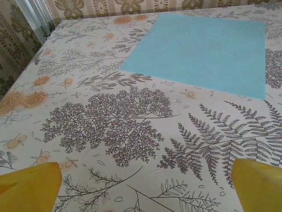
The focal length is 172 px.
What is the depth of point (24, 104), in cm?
23.4
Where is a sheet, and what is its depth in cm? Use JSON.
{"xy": [207, 50], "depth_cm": 26.9}
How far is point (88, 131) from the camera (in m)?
0.196
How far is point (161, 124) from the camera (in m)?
0.192
